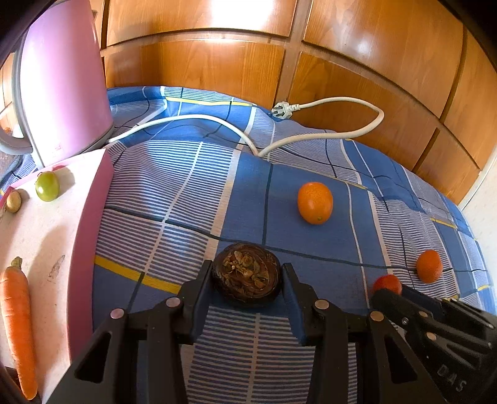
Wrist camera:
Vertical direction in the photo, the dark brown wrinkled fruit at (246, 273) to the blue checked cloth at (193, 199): up.
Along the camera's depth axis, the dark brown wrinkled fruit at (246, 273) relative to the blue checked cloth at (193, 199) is closer.
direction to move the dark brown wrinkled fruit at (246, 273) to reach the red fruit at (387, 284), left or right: right
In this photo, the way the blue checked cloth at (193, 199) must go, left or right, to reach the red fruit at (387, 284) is right.
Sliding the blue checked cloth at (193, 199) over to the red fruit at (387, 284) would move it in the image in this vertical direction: down.
